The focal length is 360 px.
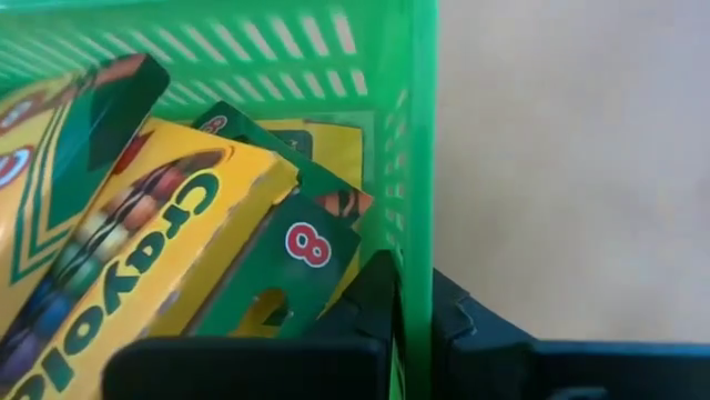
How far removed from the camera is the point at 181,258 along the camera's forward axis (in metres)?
0.086

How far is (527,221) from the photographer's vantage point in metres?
0.126

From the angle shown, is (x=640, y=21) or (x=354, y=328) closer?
(x=354, y=328)

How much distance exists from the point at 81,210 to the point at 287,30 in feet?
0.255

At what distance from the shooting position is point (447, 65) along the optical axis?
0.417 ft

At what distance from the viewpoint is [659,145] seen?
121mm

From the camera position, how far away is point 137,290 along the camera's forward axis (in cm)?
8.6

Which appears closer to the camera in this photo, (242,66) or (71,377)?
(71,377)

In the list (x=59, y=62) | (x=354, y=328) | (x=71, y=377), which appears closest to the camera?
(x=354, y=328)

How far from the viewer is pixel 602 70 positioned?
0.122 m

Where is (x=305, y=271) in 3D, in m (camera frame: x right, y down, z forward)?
(-0.014, 0.018, 0.098)

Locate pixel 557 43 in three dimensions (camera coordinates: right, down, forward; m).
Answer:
(0.069, -0.055, 0.123)

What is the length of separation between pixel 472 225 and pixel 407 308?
0.068m

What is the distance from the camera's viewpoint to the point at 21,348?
8.8 centimetres

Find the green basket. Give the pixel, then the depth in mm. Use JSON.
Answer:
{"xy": [416, 133], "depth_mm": 70}

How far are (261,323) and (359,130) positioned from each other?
78 mm

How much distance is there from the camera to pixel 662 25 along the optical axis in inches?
4.72

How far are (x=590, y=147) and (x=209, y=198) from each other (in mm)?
124
